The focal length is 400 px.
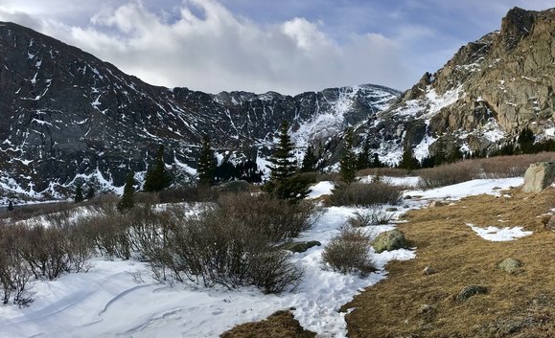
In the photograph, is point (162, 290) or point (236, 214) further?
point (236, 214)

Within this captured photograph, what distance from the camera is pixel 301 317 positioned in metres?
8.14

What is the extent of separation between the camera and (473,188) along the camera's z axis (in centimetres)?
2469

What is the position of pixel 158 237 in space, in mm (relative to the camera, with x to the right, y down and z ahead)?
(-3732, 2198, 12718)

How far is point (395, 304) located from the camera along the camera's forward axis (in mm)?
8035

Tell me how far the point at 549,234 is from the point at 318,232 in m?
8.49

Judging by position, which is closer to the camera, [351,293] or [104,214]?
[351,293]

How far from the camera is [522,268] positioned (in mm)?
8074

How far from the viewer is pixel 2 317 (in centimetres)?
766

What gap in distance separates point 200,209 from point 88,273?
6.15 metres

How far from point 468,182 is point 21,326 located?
27.7m

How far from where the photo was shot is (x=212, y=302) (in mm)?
8605

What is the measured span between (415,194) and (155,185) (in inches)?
1189

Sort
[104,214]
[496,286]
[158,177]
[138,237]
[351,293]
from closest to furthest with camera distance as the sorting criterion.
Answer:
1. [496,286]
2. [351,293]
3. [138,237]
4. [104,214]
5. [158,177]

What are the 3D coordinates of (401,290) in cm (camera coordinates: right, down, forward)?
(280, 276, 876)

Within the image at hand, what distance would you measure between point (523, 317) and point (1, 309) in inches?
371

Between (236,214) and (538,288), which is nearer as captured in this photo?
(538,288)

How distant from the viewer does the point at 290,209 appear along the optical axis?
56.1 ft

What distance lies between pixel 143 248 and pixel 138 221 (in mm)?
2350

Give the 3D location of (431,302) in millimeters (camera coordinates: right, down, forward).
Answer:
(3025, 2615, 7560)

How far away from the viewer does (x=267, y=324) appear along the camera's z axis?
7.77 m

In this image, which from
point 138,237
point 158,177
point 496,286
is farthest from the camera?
point 158,177

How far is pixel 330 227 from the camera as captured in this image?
1765 cm
